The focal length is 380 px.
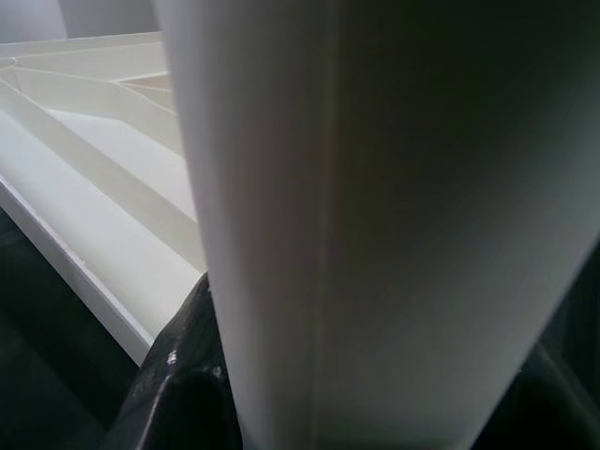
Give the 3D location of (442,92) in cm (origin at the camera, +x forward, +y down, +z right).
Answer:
(4.0, -1.4, 1.5)

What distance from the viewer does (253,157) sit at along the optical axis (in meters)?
0.05

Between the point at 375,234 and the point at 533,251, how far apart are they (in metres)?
0.02

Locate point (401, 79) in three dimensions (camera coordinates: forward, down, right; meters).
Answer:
(0.040, -0.015, 0.011)

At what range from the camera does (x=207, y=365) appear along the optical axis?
0.193 ft

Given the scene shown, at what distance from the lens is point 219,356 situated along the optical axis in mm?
60

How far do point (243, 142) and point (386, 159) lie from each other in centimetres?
1.8

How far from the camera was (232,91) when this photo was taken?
0.150 feet

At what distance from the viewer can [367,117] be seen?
0.04 metres

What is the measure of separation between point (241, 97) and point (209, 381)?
1.66 inches

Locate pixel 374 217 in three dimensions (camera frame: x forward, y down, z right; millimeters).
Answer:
(47, 0, 9)

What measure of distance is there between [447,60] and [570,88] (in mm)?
14

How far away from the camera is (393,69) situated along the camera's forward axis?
0.04 m

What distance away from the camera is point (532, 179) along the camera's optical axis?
4.5 centimetres

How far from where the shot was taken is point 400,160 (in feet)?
0.14

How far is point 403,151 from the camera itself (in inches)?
1.69
